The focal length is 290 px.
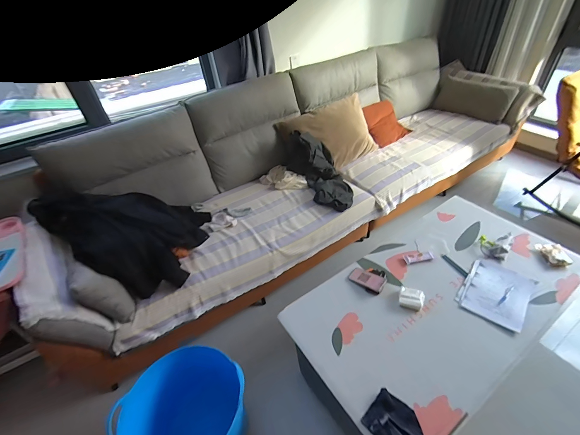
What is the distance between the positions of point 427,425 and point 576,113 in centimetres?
222.2

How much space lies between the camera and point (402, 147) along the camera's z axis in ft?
6.946

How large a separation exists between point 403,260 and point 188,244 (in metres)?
1.080

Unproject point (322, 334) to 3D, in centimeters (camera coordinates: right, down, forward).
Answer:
(13.0, 46.9, 116.6)

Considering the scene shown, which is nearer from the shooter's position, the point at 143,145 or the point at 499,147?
the point at 143,145

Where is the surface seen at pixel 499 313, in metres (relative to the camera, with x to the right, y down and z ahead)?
(0.845, 0.389, 1.169)

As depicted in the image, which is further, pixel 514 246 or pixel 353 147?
pixel 353 147

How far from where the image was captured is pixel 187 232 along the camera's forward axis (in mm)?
1516

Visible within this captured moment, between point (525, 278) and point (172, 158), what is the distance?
187.9 cm

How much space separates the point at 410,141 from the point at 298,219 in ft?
3.712

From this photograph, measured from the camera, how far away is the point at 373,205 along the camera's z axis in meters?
1.744

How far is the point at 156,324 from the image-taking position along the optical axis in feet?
4.249

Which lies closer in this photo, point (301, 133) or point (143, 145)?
point (143, 145)

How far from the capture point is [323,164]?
1901 millimetres

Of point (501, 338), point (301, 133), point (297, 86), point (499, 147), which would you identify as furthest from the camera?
point (499, 147)

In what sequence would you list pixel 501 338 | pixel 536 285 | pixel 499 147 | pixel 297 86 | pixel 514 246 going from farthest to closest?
pixel 499 147 > pixel 297 86 > pixel 514 246 > pixel 536 285 > pixel 501 338

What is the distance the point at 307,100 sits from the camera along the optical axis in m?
1.995

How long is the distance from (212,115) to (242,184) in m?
0.470

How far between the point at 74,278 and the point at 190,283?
44.9 centimetres

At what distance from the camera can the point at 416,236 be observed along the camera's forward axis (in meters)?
1.482

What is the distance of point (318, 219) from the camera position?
5.353ft

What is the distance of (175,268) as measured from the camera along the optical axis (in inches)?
54.16

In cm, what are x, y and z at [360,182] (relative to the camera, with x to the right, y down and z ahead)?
(45.6, -22.7, 188.7)
